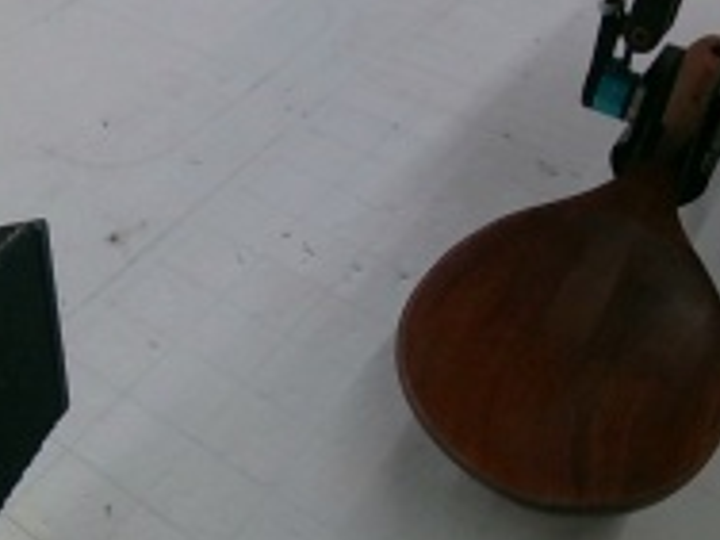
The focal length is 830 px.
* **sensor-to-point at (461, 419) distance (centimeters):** 18
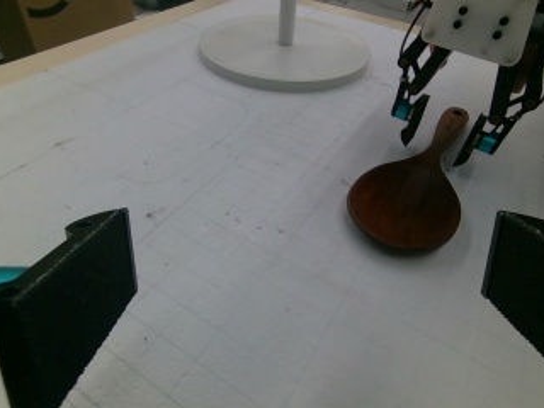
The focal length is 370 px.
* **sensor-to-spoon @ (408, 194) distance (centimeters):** 26
